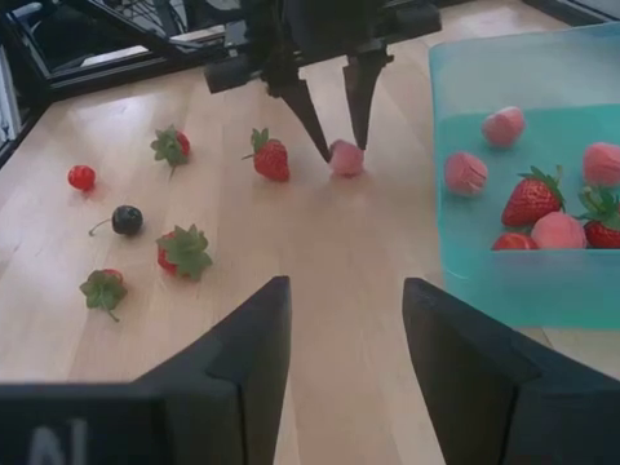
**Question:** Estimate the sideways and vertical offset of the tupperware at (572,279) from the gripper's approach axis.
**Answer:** right: 4.5 in, down: 1.4 in

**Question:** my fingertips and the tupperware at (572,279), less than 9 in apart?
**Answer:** yes

